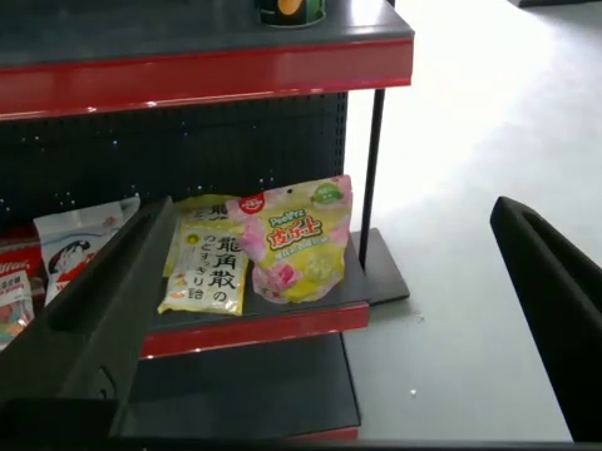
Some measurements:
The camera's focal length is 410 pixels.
I'd like the distance from the camera to the surface at (423, 218). A rough figure will do.

Maybe 5 feet.

Estimate the distance between the camera and the surface at (258, 307). A rough figure will do.

The depth is 2 feet.

Calculate the distance from the surface at (423, 218) to the surface at (282, 144). A rough figure will do.

Looks like 3 feet.

Less than 3.7 feet between the lens and the surface at (448, 24)? Write 1 for yes and 0 for no.

0

I want to know how far the surface at (19, 145) is from the camera. A rough figure will do.

It's 2 feet away.

At what distance from the camera does the surface at (502, 145) appear? A rough figure will do.

I'd say 6 feet.

Tell me which of the surface at (282, 144) and the surface at (444, 158) is more distant from the lens.

It's the surface at (444, 158).

